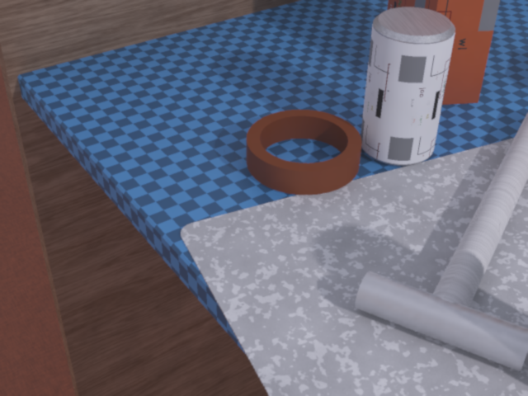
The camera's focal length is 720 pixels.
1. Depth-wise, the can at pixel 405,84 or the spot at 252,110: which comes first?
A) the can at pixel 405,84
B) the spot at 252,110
A
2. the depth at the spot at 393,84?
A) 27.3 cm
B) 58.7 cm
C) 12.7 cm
B
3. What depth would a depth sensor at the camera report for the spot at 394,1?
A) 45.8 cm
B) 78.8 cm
B
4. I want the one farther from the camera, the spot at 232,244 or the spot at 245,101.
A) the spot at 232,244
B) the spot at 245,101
B
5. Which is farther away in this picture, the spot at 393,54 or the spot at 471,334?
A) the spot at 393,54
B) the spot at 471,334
A
